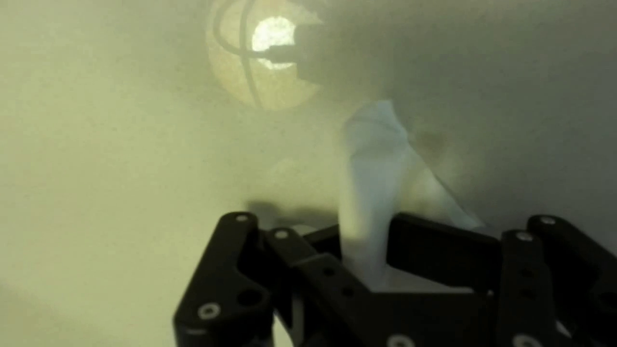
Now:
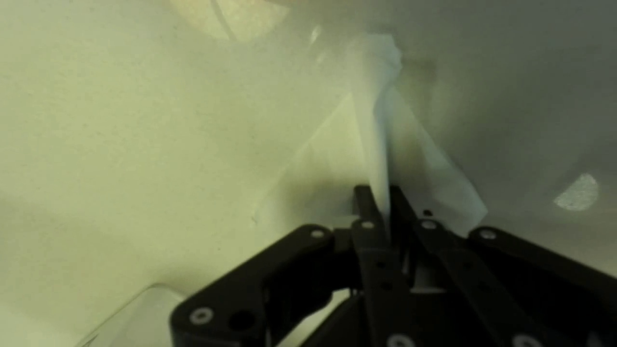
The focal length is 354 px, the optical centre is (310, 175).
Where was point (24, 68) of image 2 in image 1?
[59, 178]
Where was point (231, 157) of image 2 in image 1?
hidden
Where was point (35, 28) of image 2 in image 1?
[78, 147]
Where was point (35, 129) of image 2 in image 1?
[57, 231]
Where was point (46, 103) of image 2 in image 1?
[72, 210]
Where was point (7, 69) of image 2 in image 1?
[45, 177]
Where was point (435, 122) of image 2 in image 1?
hidden
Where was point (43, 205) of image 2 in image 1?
[48, 301]
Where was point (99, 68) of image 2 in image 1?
[127, 186]
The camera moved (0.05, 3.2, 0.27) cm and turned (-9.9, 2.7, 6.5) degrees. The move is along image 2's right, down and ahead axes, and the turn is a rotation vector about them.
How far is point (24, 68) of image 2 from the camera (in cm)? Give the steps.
In image 1: (59, 178)
Lens distortion: small
Without the rotation = (59, 178) rotated by (9.9, -2.7, -6.5) degrees = (30, 146)
Shift in y = 146 - 68 = 78 px
Pixels from centre = 146 - 175 = -29 px
Depth = (focal length · move down - pixels from centre · move ahead) / shift = (354 · 3.2 - (-29) · 0.27) / 78 = (1132.8 - (-7.83)) / 78 = 1140.63 / 78 = 14.6 cm
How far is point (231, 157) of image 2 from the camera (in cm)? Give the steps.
In image 1: hidden, so can't triangulate
Depth ≈ 16.2 cm
